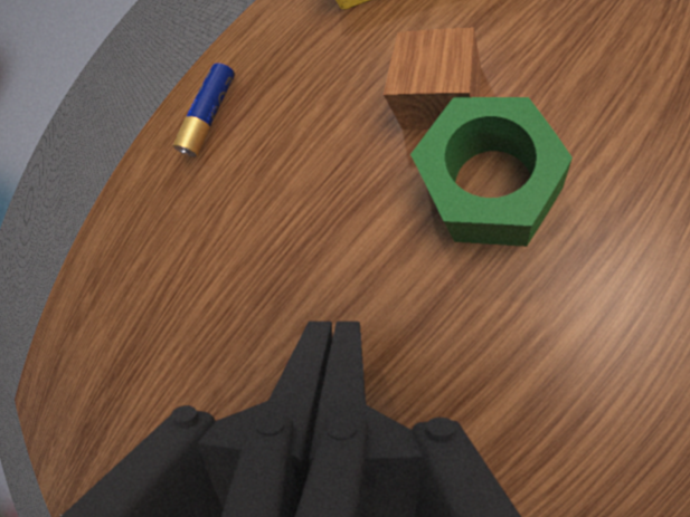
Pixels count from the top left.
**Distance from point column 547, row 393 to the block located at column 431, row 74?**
~0.100 metres

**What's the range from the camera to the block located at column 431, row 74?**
~0.099 metres

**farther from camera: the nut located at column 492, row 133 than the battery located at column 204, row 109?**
No

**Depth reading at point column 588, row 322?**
~0.084 metres

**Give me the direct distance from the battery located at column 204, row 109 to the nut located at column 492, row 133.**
~0.135 metres

